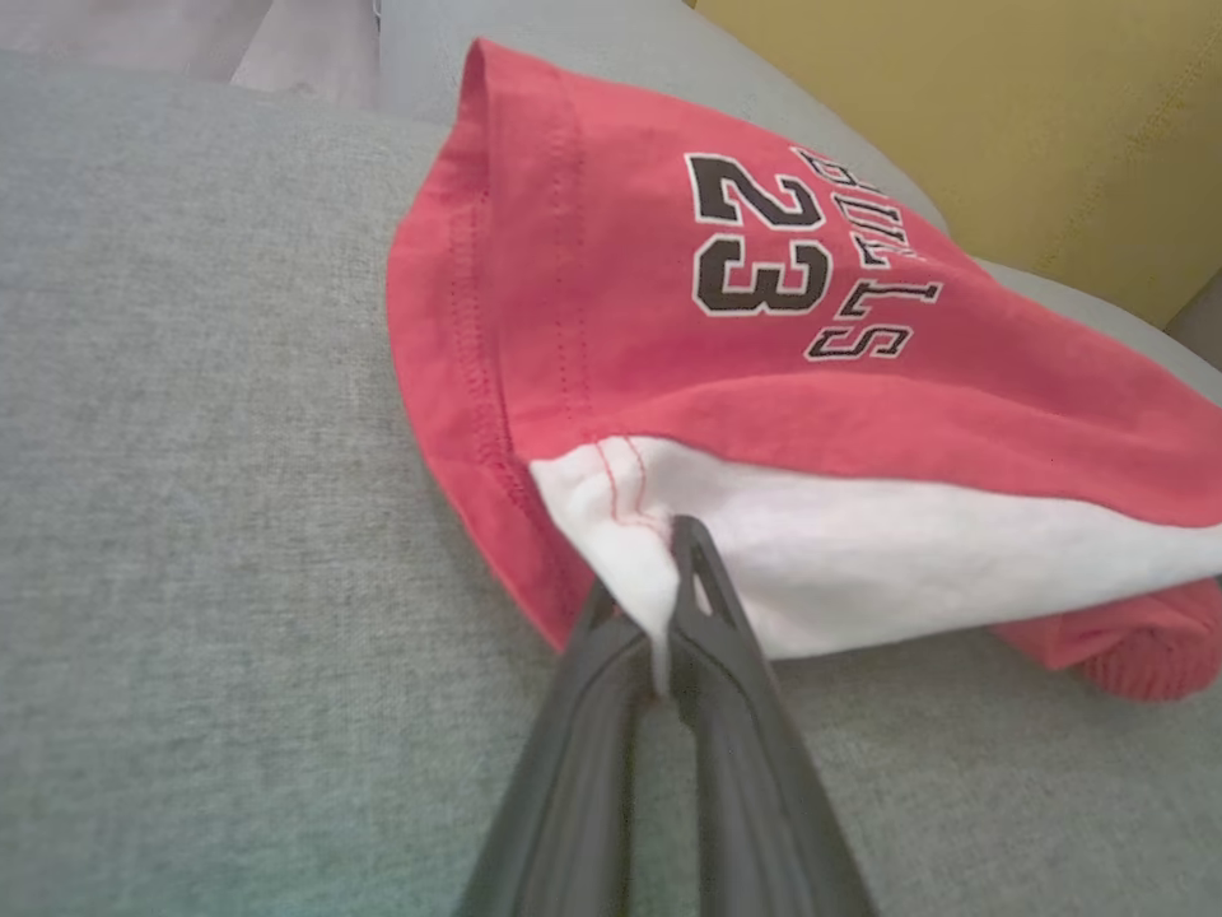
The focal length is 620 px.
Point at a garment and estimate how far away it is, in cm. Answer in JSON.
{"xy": [705, 341], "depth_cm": 13.8}
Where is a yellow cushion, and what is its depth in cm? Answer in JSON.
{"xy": [1108, 129], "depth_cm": 59.0}
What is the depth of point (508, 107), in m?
0.121
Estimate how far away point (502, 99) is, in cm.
12.1
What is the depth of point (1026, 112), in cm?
64.8
